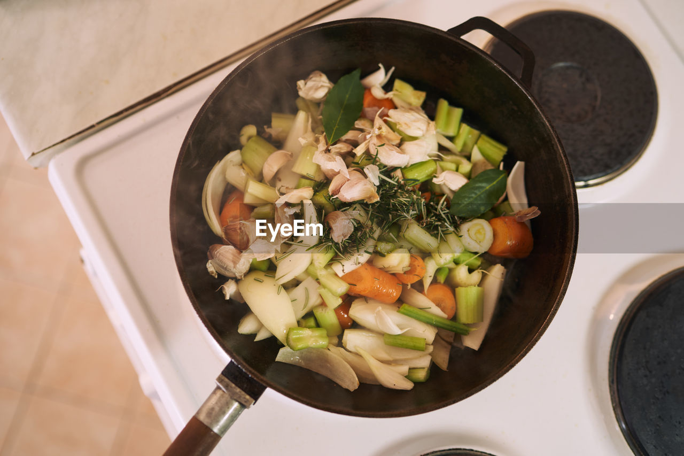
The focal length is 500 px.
1. How long is the onion slice at (321, 365) physically? Measure in metres. Leave out the unit.
0.062
2. Could you tell me how long the green celery chunk at (433, 319) is in the real world? Measure in metres. Leave out the unit.
0.057
3. From the image, estimate how long the chopped vegetable at (488, 304) really is. Measure in metres. Leave out the unit.
0.071
